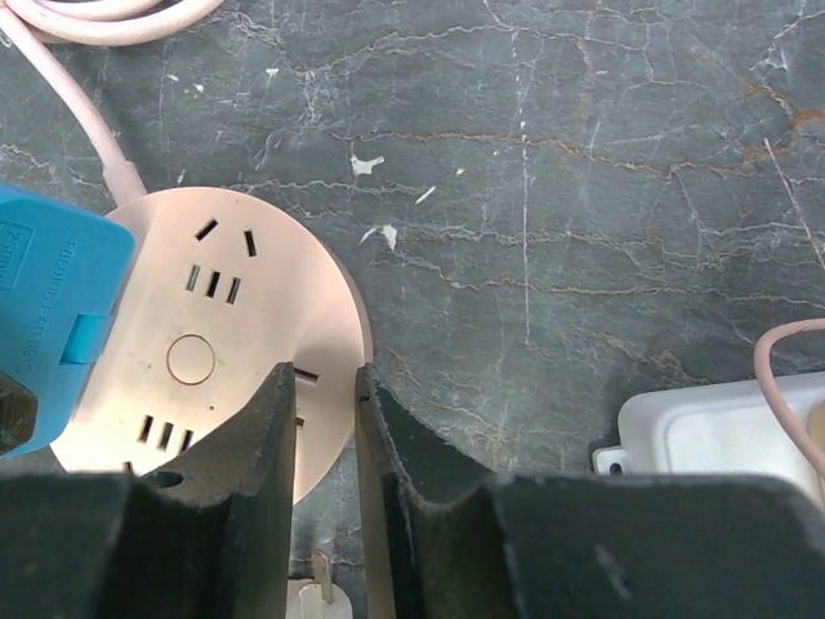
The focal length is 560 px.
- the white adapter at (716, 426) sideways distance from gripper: Right: 9.7 cm
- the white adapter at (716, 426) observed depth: 13.7 cm
